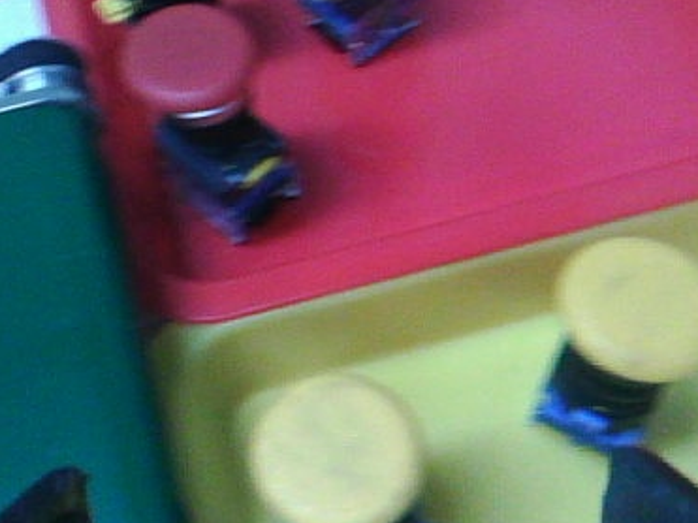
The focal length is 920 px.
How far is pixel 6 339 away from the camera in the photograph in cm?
22.8

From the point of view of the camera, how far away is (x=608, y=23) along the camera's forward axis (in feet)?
1.169

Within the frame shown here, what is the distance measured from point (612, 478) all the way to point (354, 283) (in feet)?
0.550

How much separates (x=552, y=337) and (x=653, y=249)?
0.245 ft

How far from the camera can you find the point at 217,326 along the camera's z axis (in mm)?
273

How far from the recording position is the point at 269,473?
203mm

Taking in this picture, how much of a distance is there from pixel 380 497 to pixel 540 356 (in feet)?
0.369

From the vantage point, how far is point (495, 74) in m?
0.347

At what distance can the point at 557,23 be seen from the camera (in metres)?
0.357

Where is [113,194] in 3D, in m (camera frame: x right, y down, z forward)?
(-0.067, -0.019, 0.263)

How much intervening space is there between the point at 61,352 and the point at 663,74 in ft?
0.781

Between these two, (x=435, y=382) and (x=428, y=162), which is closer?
(x=435, y=382)

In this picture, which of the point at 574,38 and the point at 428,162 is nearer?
the point at 428,162

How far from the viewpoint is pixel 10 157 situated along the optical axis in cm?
25.4

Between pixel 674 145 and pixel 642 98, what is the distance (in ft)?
0.073

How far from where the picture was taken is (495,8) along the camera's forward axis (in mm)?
362

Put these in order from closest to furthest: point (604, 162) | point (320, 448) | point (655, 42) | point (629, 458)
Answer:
point (629, 458), point (320, 448), point (604, 162), point (655, 42)

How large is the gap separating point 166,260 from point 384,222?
0.248 feet

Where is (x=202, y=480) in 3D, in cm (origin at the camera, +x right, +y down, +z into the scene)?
(-4.0, 5.9, 24.9)

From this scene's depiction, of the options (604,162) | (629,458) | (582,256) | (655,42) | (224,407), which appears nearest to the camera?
(629,458)

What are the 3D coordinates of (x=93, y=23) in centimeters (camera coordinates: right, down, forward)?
(-9.3, -8.7, 33.9)

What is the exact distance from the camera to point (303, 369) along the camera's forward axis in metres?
0.292

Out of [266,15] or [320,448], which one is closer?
[320,448]
